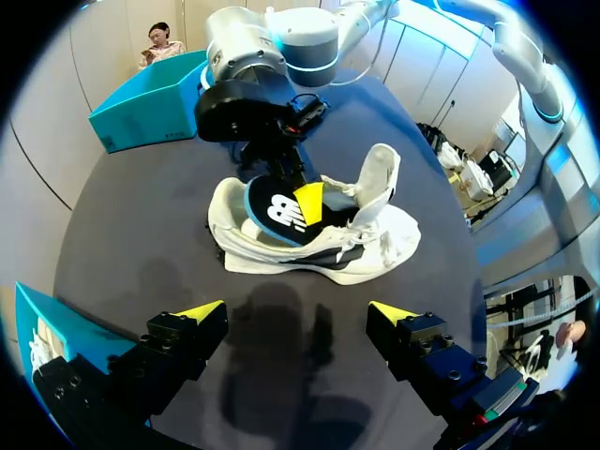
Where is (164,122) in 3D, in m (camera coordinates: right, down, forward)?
(-0.282, -0.227, 0.303)

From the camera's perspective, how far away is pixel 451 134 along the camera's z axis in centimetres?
179.3

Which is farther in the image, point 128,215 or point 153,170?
point 153,170

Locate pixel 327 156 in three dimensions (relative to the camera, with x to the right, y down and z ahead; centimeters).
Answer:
(5.8, -14.6, 37.3)

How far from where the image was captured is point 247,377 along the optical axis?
192 mm

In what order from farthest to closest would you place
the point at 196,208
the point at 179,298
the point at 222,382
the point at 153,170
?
the point at 153,170
the point at 196,208
the point at 179,298
the point at 222,382

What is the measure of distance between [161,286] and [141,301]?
0.153ft

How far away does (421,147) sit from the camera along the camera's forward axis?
45.5 cm

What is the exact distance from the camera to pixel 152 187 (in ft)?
0.970

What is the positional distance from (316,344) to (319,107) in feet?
0.866

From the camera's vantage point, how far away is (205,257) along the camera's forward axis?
255mm

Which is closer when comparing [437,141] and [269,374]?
[269,374]

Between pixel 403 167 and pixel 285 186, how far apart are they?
34.4cm

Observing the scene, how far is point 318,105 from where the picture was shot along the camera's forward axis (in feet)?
0.488

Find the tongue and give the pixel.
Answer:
[377,172]

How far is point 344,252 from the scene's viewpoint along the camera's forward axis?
0.699 ft

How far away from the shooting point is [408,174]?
386mm

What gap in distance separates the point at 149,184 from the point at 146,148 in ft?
0.442
